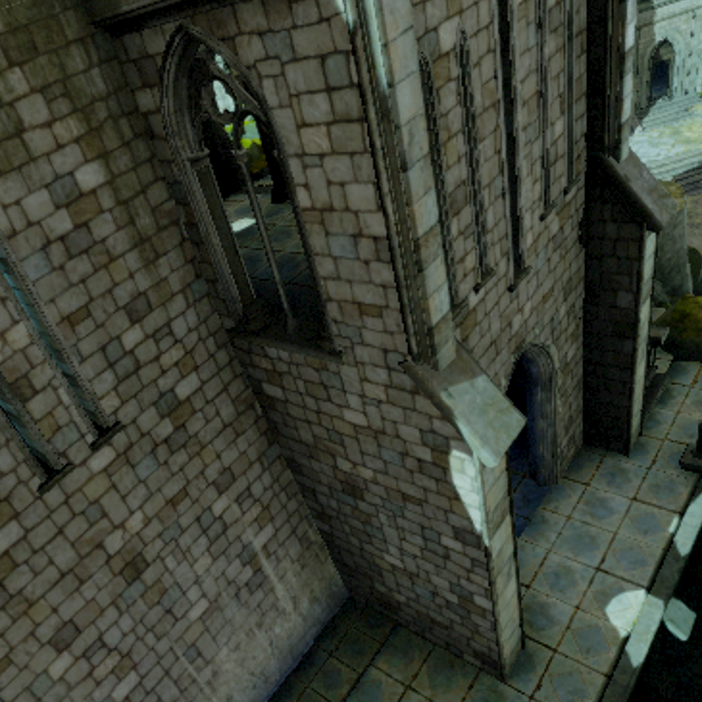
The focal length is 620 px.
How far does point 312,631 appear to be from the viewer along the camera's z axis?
13.1 meters

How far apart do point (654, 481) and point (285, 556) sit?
346 inches

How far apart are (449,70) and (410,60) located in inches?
71.9

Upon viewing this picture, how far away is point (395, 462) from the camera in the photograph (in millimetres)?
9847

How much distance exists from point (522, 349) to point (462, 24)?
5800 mm

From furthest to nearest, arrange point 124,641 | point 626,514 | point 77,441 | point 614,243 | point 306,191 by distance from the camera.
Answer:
point 626,514 → point 614,243 → point 124,641 → point 77,441 → point 306,191

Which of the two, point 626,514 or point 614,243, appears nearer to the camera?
point 614,243

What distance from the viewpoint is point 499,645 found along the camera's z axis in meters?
11.2

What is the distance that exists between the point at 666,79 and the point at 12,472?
173 feet

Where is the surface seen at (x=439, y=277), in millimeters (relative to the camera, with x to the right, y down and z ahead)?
(1025, -875, 7941)

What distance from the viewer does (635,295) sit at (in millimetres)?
13608

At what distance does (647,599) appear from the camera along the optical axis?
12986mm

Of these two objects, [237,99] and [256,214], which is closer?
[237,99]

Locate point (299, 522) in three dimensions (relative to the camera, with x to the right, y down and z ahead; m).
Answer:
(-1.11, 3.53, 12.42)

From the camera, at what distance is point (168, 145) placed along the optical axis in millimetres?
8521

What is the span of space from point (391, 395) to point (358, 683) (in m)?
7.04

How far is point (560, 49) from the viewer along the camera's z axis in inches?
421

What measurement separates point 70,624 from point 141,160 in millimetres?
6972

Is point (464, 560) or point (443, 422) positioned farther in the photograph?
point (464, 560)

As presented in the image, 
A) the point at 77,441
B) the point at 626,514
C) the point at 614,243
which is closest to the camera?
the point at 77,441

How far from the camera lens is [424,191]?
7265 mm

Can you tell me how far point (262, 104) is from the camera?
7.27 meters

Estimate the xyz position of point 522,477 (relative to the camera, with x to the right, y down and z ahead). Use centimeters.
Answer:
(413, 321, 1603)
